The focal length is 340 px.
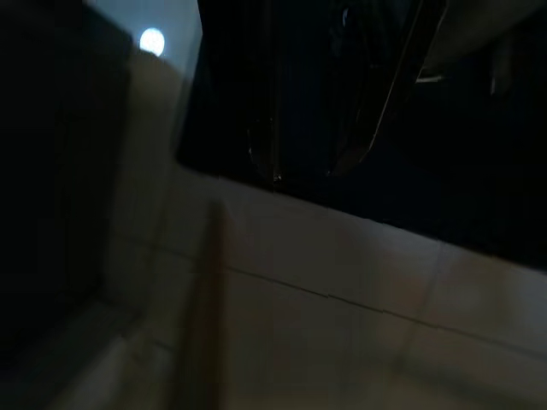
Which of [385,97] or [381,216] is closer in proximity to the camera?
[385,97]

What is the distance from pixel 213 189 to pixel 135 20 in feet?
1.00

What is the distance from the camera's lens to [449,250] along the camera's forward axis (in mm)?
628

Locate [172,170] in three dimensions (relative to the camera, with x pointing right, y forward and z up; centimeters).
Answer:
(-18.0, 60.8, 7.2)

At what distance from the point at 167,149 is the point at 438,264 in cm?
54.2

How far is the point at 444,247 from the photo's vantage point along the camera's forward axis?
0.63m

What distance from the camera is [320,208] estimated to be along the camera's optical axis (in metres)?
0.62

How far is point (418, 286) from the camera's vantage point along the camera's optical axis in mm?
647

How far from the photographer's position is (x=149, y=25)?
22.01 inches

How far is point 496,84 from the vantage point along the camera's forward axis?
553 mm

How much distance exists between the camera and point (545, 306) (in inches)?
25.78

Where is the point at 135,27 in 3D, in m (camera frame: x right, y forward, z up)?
(-0.228, 0.560, 0.304)

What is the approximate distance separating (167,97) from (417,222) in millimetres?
496

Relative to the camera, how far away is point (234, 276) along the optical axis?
654 millimetres

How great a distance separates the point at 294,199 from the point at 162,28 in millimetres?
363

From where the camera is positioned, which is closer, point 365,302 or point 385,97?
point 385,97

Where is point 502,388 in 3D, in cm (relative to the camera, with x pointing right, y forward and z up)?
(49.3, 71.8, -38.1)

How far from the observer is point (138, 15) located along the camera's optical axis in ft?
1.82

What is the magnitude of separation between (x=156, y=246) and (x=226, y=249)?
13.5 cm

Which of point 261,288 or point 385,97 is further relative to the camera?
point 261,288

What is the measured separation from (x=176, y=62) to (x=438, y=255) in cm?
58.3
